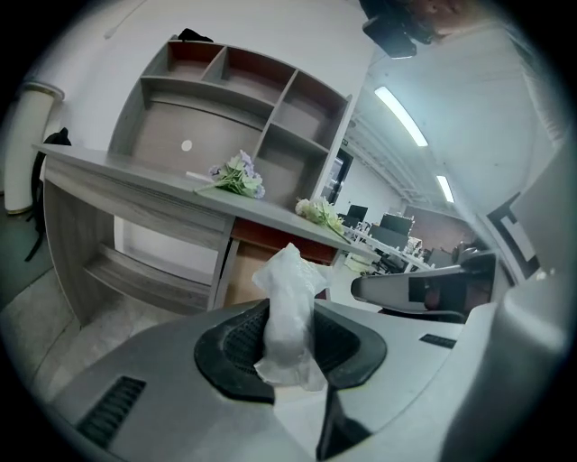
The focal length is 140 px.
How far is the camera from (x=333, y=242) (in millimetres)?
198

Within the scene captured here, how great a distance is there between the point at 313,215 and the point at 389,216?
8.021 feet

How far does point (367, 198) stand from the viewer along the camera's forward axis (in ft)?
12.03

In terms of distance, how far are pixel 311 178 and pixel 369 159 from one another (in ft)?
11.70

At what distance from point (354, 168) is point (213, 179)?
3.95 meters

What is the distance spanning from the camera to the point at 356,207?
9.812ft

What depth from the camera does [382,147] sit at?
88.79 inches

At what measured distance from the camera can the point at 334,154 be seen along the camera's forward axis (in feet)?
1.99

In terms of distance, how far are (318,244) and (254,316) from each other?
20.0cm

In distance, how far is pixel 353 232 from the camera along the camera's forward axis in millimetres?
2629

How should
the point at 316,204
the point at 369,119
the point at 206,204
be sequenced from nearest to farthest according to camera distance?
the point at 206,204
the point at 316,204
the point at 369,119

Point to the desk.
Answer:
[135, 177]

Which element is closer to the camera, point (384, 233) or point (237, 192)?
point (237, 192)

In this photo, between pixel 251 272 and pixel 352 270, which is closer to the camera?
pixel 251 272

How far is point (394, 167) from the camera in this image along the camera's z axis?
2848mm

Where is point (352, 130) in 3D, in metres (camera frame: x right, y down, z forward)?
(1.445, -2.232, 2.446)

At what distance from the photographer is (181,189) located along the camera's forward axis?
4.92 inches

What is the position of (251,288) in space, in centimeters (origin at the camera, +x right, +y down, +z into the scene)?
(-6.7, 10.6, 23.0)
